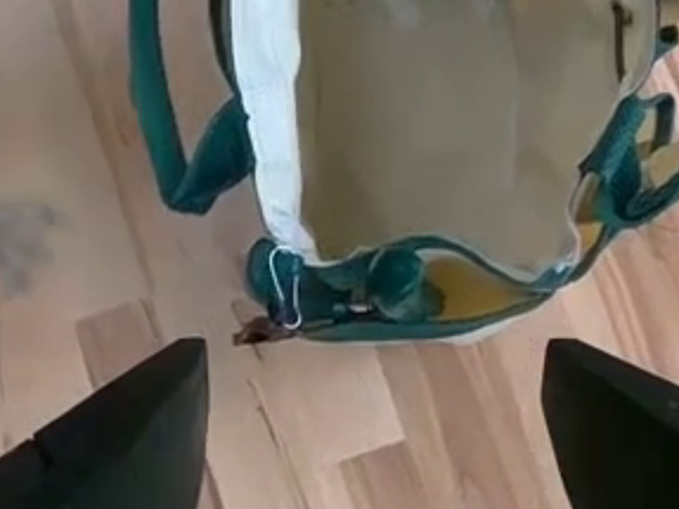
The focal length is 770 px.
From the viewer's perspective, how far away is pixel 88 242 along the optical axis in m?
0.373

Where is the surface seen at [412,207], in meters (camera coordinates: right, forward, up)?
(0.034, 0.364, 0.023)

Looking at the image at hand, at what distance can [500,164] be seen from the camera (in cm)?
36.4

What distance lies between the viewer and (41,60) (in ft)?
1.280

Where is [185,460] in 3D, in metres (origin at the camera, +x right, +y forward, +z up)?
(-0.018, 0.092, -0.025)

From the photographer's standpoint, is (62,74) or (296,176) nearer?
(296,176)

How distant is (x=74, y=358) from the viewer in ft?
1.196

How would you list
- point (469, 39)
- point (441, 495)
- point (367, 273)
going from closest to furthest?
point (367, 273), point (441, 495), point (469, 39)

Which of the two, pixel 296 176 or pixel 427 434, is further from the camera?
pixel 427 434

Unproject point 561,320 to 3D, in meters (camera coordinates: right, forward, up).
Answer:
(0.101, 0.351, -0.030)

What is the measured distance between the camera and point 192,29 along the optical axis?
386 millimetres

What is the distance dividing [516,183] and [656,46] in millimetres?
133

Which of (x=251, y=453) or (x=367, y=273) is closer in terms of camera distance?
(x=367, y=273)

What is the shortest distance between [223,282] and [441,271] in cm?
16.6

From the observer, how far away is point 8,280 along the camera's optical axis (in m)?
0.373

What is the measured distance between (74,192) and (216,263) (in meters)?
0.082

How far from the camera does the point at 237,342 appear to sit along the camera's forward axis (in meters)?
0.337

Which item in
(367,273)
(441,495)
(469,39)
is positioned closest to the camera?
(367,273)

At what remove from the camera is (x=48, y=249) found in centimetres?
37.4

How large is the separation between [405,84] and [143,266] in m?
0.155

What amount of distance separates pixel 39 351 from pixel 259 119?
19.8 cm

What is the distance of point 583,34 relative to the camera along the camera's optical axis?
27.0 centimetres

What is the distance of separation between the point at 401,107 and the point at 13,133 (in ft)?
0.647
